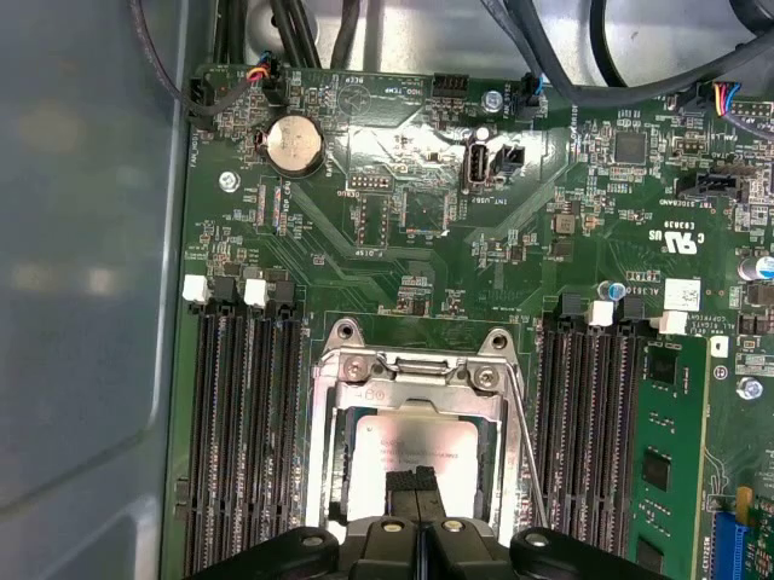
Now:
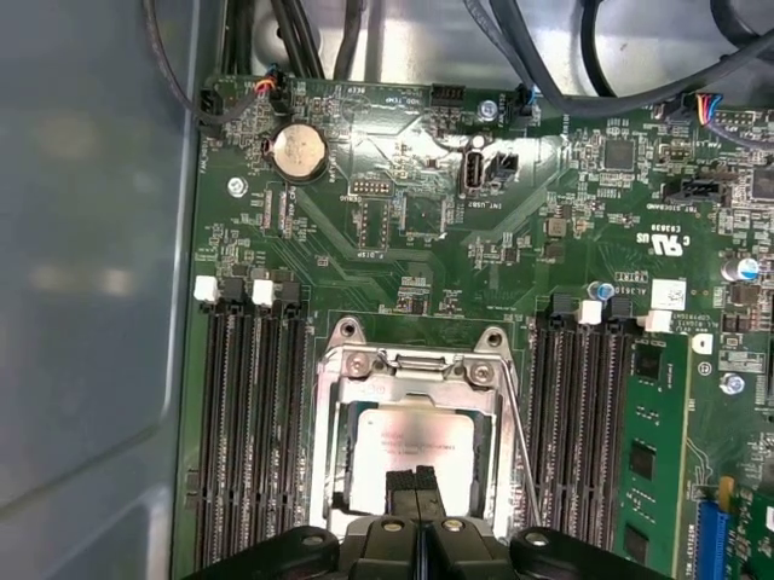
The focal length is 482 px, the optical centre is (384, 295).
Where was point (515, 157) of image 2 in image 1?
[522, 150]
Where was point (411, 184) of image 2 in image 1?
[412, 178]
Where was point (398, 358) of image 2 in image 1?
[398, 361]
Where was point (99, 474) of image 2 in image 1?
[79, 486]
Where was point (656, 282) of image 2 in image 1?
[669, 281]
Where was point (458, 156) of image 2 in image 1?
[461, 149]
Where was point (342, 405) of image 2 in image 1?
[340, 411]
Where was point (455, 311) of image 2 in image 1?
[458, 312]
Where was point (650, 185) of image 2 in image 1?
[662, 180]
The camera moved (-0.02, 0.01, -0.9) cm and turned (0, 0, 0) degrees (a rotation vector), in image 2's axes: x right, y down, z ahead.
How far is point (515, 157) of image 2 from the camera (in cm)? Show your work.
Match in image 1: (522, 150)
Lens distortion: small
Corrected for the turn = (522, 150) rotated by (0, 0, 0) degrees = (522, 150)
Disparity in x = 522 - 515 = 7 px, too small to triangulate
Estimated depth: about 17.5 cm
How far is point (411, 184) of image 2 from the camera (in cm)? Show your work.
Match in image 1: (412, 178)
Lens distortion: small
Corrected for the turn = (412, 178) rotated by (0, 0, 0) degrees = (412, 178)
Disparity in y = 178 - 184 = -6 px, too small to triangulate
Estimated depth: about 18.5 cm
